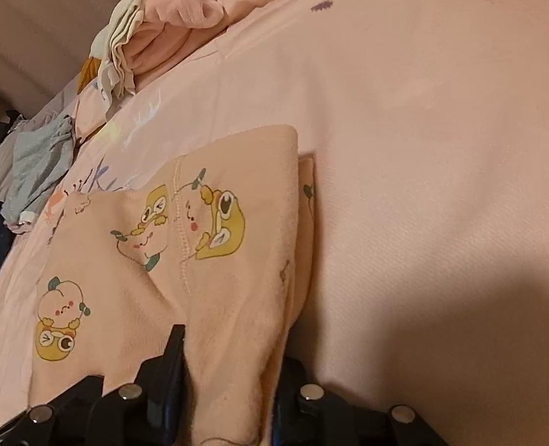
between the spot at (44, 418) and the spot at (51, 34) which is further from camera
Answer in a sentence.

Comparing the spot at (51, 34) and the spot at (44, 418), the more distant object is the spot at (51, 34).

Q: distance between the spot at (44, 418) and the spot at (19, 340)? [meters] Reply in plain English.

Straight-line distance, the spot at (44, 418) to the spot at (19, 340): 0.29 meters.

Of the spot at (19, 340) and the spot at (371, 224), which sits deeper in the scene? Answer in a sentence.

Seen from the camera, of the spot at (19, 340) and the spot at (371, 224) the further one is the spot at (19, 340).

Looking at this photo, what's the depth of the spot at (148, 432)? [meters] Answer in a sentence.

Along the camera's viewing axis, the spot at (148, 432) is 0.06 meters out.

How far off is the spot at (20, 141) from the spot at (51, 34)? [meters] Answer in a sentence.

The Euclidean distance from the spot at (51, 34) to the spot at (20, 141) measures 0.90 meters.

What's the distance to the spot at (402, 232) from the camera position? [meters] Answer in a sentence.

Looking through the camera, the spot at (402, 232) is about 0.10 meters away.

